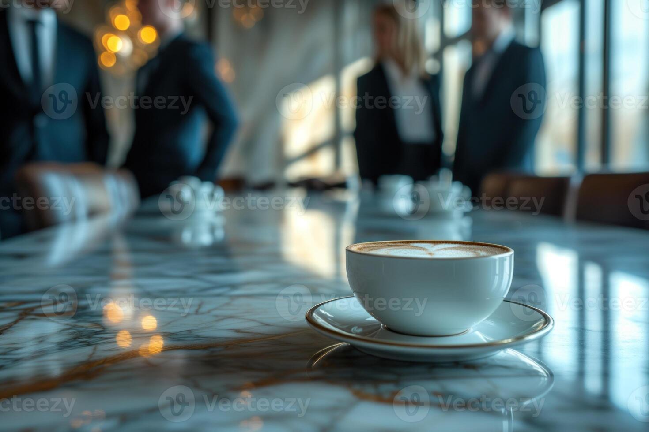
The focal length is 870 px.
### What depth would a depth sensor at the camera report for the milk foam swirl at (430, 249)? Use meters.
0.572 m

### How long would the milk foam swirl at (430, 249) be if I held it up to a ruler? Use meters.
0.102 m

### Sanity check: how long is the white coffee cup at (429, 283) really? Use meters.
0.100 m

